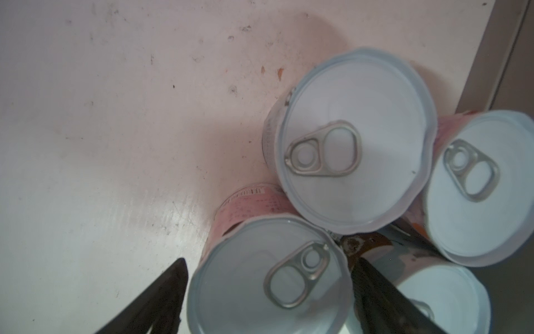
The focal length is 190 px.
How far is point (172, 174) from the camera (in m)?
0.130
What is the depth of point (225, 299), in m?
0.082
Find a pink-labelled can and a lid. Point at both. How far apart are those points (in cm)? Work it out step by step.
Pink-labelled can: at (471, 211), depth ≈ 9.5 cm
Lid: at (356, 136), depth ≈ 8.0 cm
Difference in the image plane ≈ 7.4 cm
Depth difference = 9.5 − 8.0 = 1.5 cm
Distance = √(difference in the image plane² + depth difference²) = √(7.4² + 1.5²) = 7.6 cm
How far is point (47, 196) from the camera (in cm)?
12.1
